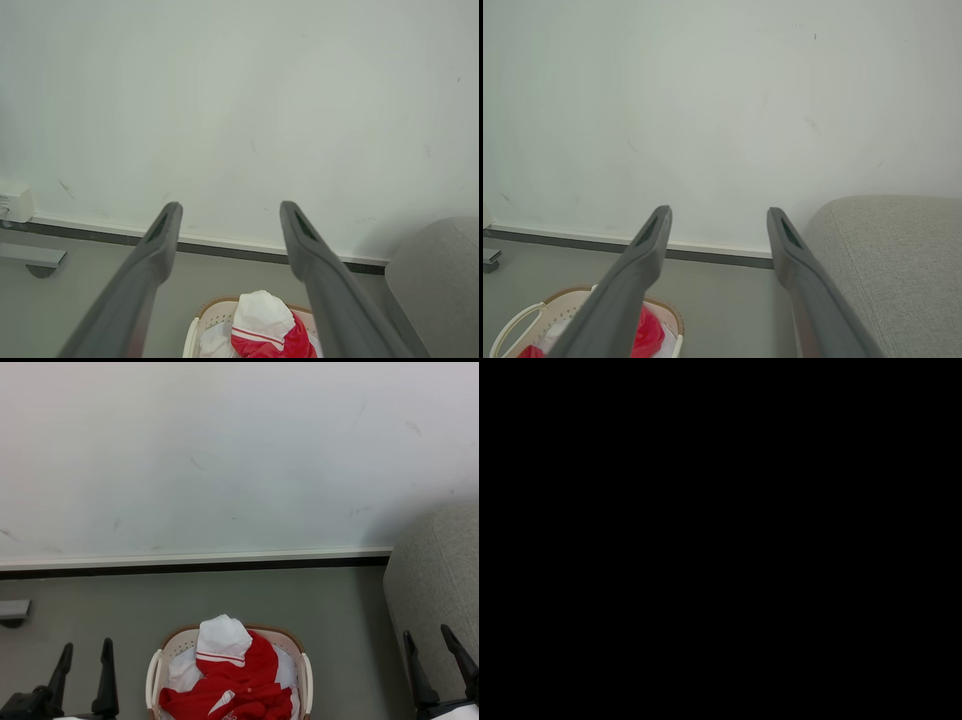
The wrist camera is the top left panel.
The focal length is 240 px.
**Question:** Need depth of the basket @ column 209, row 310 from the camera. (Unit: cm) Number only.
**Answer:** 45.6

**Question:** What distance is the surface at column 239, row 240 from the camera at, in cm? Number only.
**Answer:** 74.4

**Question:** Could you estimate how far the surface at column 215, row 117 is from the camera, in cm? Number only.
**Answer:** 56.3

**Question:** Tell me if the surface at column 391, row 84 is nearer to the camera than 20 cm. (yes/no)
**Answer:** no

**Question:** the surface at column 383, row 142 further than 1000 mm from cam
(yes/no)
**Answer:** no

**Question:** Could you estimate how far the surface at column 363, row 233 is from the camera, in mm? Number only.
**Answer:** 750

